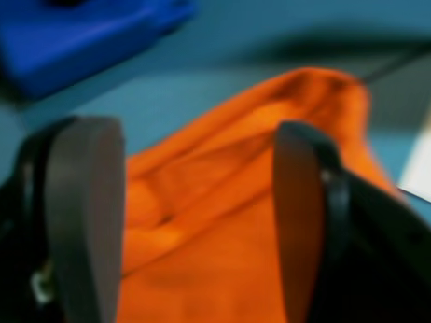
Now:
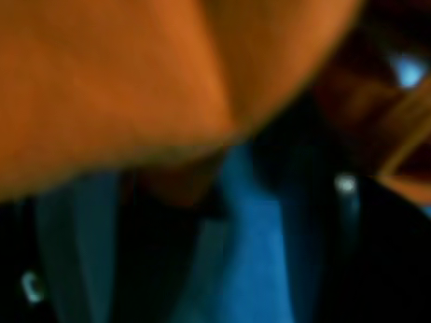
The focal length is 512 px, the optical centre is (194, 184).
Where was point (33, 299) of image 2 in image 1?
on the gripper
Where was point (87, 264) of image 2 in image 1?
on the gripper
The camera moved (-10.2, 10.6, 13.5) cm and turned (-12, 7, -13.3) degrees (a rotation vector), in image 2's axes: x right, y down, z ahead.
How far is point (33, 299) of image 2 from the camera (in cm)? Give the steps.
Same point in image 1: it moves with the camera, so can't triangulate
Estimated depth ≈ 8.9 cm
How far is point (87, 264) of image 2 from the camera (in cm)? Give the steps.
Same point in image 1: it moves with the camera, so can't triangulate
Estimated depth ≈ 8.7 cm
